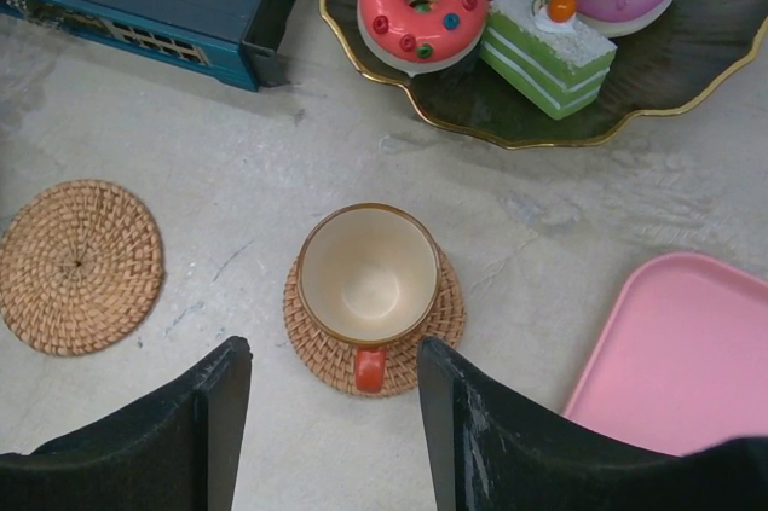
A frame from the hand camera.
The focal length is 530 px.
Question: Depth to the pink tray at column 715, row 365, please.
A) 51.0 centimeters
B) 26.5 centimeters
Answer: B) 26.5 centimeters

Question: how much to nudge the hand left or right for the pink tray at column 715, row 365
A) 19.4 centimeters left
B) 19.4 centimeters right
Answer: B) 19.4 centimeters right

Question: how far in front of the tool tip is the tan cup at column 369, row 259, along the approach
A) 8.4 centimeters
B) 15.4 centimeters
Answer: A) 8.4 centimeters

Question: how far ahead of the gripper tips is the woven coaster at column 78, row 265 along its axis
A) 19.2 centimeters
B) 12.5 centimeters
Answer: B) 12.5 centimeters

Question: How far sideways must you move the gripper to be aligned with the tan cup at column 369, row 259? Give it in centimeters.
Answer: 1.6 centimeters right

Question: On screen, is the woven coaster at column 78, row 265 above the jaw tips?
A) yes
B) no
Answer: A) yes

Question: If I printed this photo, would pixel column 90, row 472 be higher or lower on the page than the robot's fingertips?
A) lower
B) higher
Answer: A) lower

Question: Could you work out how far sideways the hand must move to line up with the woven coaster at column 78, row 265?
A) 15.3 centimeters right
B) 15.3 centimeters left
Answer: B) 15.3 centimeters left

